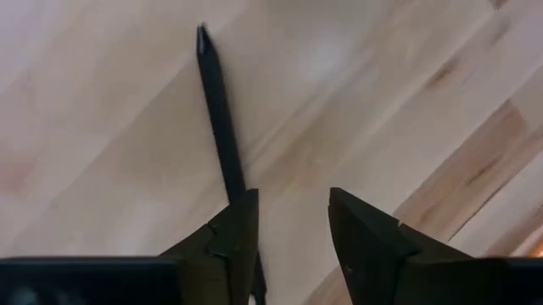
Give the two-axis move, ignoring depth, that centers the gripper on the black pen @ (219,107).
1.4 inches to the left, 1.3 inches up
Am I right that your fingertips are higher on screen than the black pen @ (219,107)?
No
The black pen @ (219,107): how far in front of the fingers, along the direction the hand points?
Approx. 1.3 inches
